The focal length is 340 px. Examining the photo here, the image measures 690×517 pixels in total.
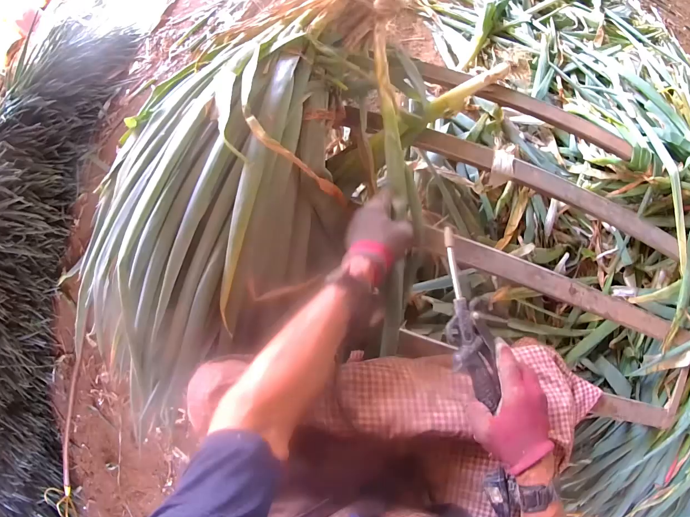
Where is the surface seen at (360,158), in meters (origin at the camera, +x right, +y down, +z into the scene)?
(0.025, -0.160, 0.527)

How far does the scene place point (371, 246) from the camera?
0.400 m

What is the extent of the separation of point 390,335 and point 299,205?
225 millimetres

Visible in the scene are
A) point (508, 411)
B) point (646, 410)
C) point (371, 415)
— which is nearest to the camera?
point (508, 411)

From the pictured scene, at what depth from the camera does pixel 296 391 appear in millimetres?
294

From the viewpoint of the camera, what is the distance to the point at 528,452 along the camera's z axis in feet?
0.911

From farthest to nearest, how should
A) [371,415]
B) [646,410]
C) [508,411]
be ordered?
[646,410] → [371,415] → [508,411]

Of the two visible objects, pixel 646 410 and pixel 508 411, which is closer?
pixel 508 411

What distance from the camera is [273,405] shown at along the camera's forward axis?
27.5cm

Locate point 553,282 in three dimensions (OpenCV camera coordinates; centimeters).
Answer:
(34.1, 4.1, 48.2)

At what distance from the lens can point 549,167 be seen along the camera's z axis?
0.728 metres

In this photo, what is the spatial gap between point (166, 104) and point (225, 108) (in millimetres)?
133

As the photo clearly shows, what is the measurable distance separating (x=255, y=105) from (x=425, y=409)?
440mm

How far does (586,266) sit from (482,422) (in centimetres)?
60.6

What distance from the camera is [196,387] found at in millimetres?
353

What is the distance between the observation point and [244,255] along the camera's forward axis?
41.4cm

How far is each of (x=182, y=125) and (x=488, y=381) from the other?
514 millimetres

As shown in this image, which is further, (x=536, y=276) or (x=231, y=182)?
(x=536, y=276)

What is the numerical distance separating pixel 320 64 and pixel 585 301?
576 millimetres

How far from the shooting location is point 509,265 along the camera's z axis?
49.7cm

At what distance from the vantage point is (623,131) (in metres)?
0.517

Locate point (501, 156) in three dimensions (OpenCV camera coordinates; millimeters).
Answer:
(268, -176, 523)

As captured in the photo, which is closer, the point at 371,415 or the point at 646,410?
the point at 371,415
